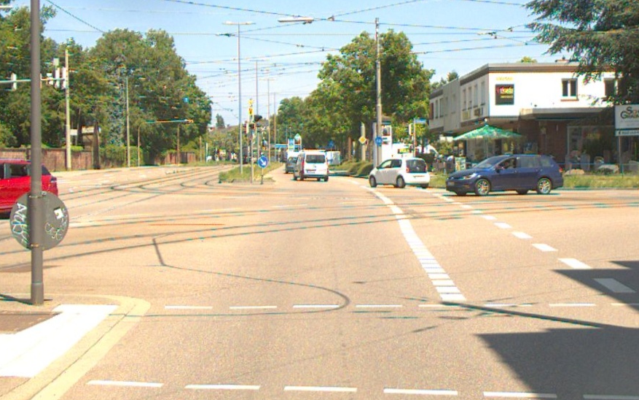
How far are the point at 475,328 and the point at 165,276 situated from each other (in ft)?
18.6

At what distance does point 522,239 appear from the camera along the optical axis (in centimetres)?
2123

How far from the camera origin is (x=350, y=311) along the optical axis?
1178 cm

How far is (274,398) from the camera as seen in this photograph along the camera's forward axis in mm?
7612

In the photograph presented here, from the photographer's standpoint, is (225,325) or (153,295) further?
(153,295)

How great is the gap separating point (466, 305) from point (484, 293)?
3.31 feet

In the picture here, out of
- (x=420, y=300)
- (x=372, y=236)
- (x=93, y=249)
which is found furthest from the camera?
(x=372, y=236)

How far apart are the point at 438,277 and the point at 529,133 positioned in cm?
6363

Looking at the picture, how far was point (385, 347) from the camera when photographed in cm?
962

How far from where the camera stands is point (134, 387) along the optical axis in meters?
7.92

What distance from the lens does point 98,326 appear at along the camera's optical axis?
10794mm

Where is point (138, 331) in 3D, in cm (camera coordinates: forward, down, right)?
(1057, 111, -162)

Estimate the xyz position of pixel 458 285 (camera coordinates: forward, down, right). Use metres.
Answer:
(13.83, 0.96, 1.64)

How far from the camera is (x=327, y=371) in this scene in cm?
861

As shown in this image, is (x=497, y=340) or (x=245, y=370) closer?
(x=245, y=370)

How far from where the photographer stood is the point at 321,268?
16.1m

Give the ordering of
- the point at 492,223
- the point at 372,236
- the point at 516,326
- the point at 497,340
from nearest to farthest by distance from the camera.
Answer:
the point at 497,340 → the point at 516,326 → the point at 372,236 → the point at 492,223

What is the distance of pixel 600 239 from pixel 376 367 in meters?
12.9

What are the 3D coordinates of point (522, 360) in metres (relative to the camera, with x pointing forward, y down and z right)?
(9.04, 1.18, 1.55)

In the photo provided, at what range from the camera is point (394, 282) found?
14.3 metres

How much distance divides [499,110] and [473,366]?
69.2m

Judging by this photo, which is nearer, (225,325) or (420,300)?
(225,325)

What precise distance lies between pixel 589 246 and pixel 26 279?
9.23m
